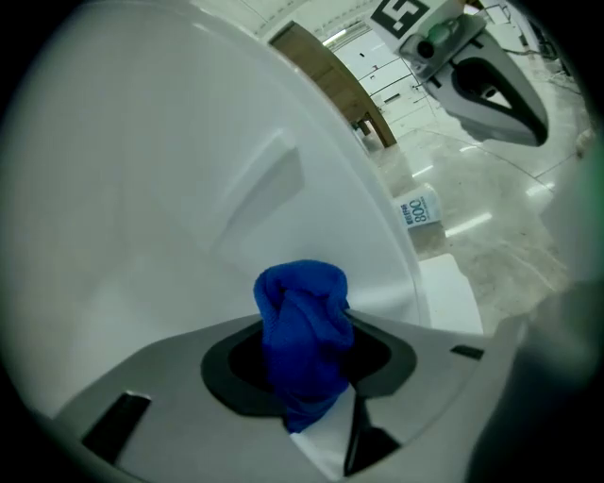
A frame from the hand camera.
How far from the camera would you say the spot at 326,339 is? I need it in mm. about 58 millimetres
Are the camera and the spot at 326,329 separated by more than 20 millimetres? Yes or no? yes
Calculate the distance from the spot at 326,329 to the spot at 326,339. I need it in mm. about 4 millimetres
